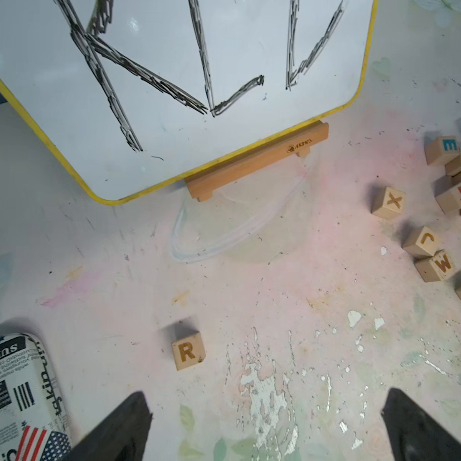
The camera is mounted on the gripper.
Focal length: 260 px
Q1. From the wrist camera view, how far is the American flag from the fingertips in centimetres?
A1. 31.2

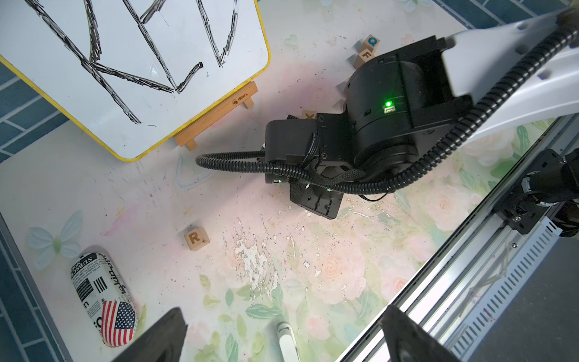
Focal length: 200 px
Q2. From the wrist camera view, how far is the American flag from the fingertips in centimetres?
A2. 38.8

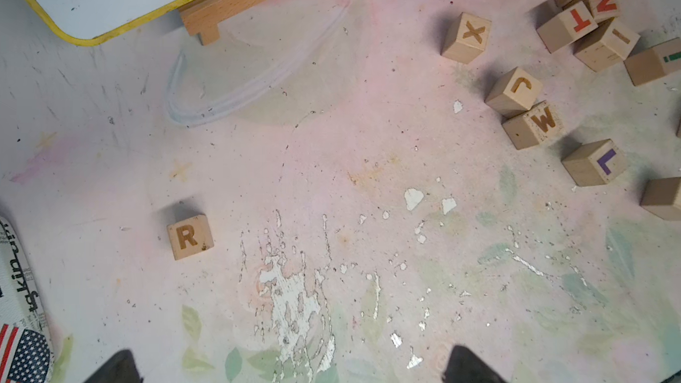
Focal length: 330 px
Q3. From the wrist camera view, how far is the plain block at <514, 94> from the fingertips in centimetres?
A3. 31.8

